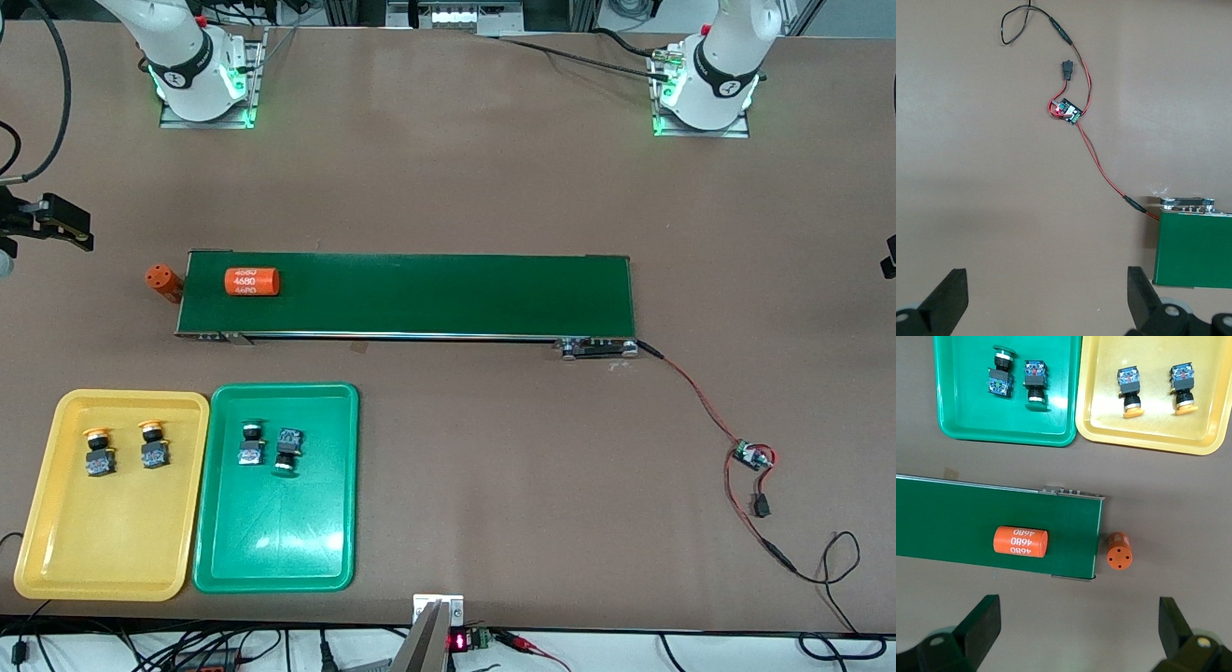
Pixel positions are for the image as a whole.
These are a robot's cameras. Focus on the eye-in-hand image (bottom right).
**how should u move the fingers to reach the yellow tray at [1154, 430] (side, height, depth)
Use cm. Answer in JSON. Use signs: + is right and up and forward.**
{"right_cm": 12, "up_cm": 16, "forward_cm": 36}

